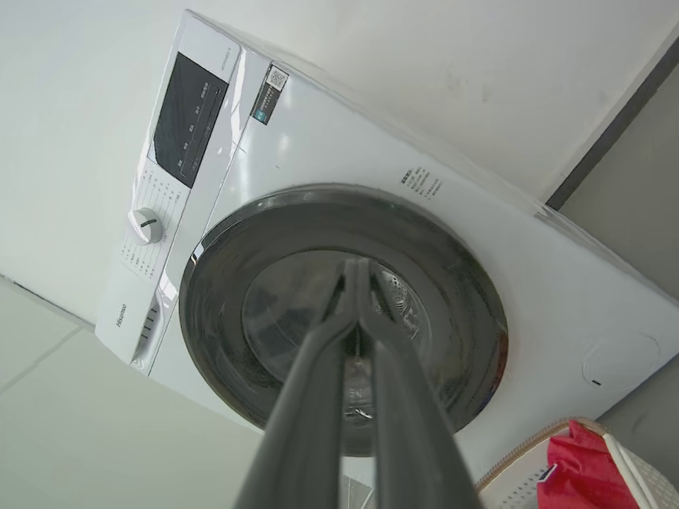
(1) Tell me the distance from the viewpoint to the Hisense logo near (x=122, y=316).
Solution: About 619 mm.
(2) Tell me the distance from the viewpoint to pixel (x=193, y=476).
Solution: About 1194 mm.
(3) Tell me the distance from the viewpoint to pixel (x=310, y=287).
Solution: About 554 mm.
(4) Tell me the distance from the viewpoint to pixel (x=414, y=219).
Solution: About 415 mm.
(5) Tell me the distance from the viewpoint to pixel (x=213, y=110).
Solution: About 449 mm.
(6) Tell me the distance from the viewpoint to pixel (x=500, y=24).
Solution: About 836 mm.
